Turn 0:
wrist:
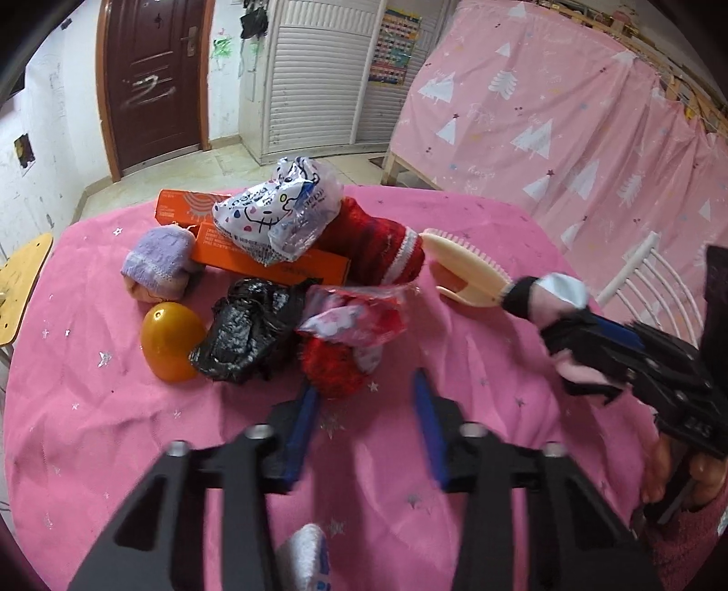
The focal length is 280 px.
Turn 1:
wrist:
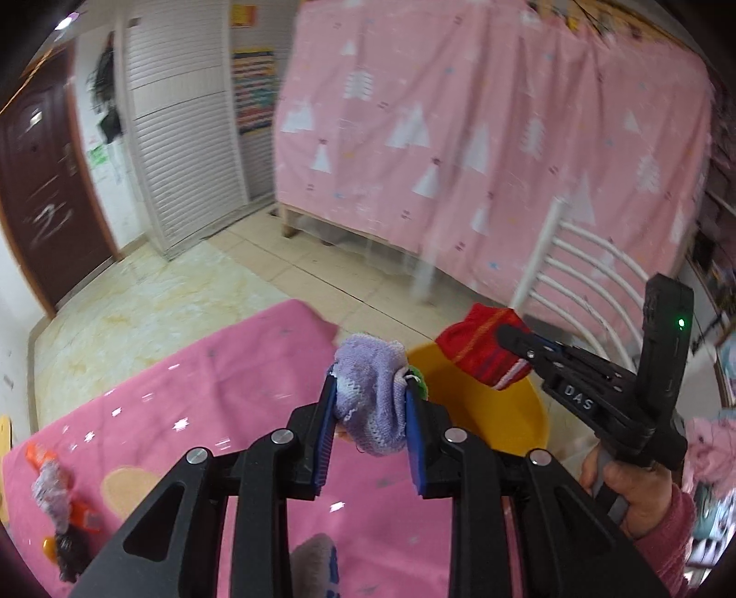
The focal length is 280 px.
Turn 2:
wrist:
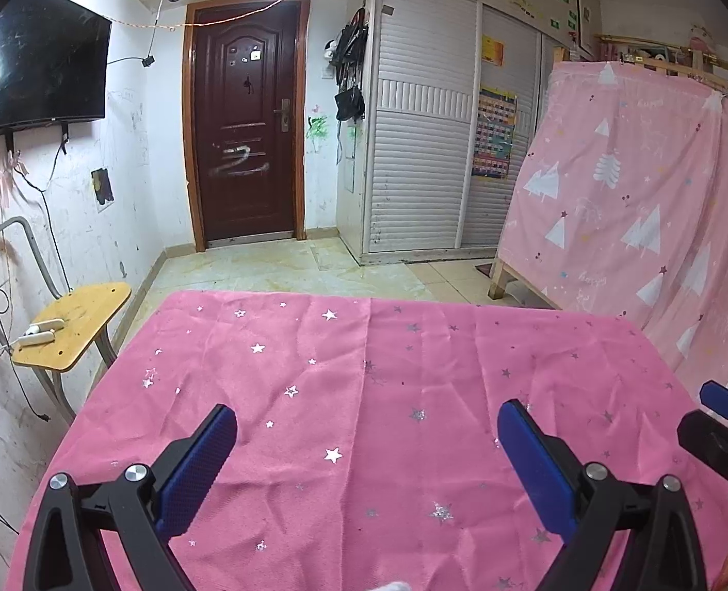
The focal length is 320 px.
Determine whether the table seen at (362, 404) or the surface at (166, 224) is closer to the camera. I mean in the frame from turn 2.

The table seen at (362, 404).

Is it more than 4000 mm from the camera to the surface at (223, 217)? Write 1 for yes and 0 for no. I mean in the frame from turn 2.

0

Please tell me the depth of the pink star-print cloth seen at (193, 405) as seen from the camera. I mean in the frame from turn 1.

207 mm.

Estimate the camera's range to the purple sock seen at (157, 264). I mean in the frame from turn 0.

123 mm.

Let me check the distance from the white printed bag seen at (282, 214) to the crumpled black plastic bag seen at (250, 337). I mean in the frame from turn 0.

54 mm.

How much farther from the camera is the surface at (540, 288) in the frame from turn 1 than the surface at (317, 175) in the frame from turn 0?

328 mm.

